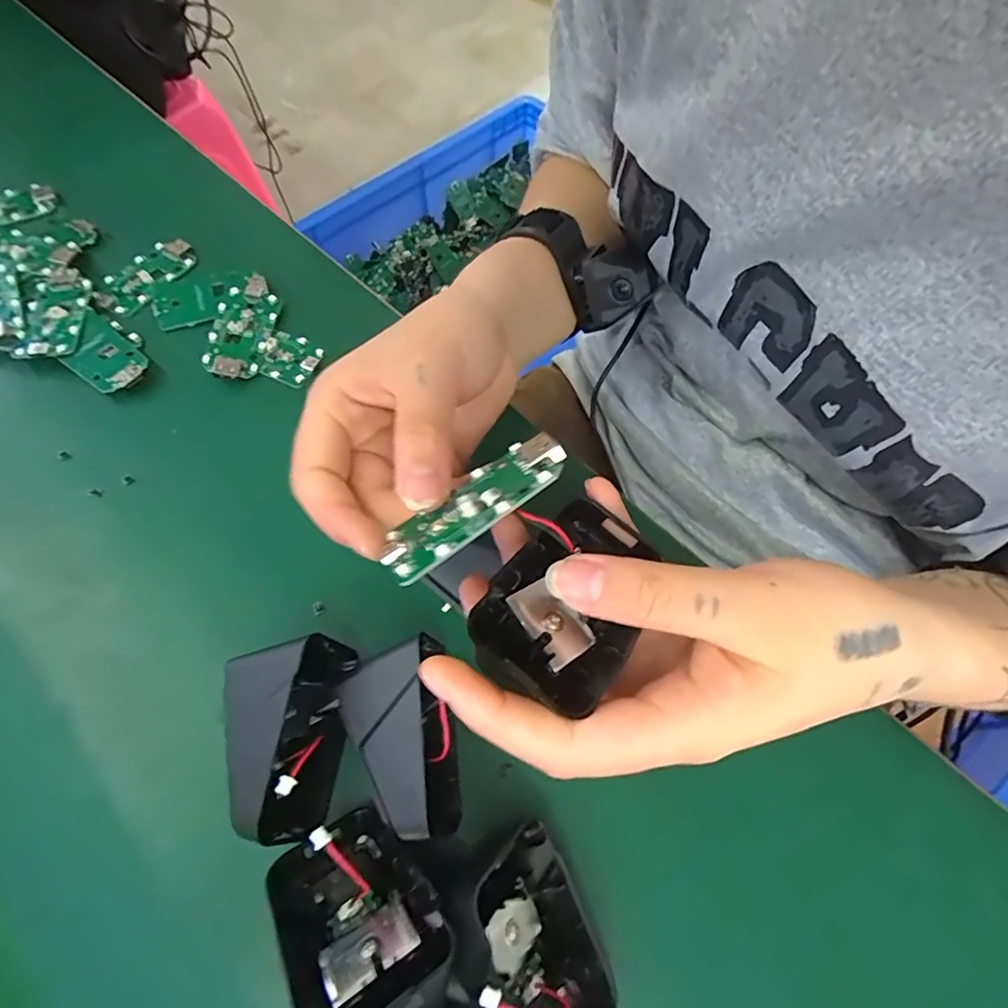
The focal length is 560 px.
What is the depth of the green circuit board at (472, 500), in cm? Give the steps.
Opposite edges: (383, 566), (557, 441)
True size ≈ 6.8 cm
Apparent size = √((557 − 383)² + (566 − 441)²) = 214 px
Depth = focal length × true size ÷ apparent size = 560 × 6.8 ÷ 214 = 17.8 cm
